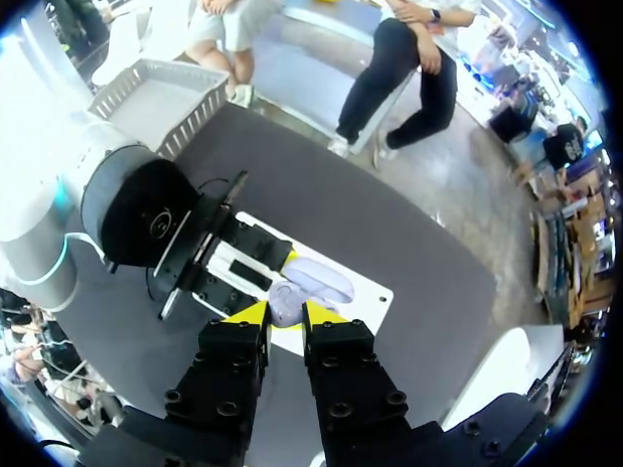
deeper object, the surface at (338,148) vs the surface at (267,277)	the surface at (338,148)
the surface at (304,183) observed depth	35.1 centimetres
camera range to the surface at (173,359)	25.3 centimetres
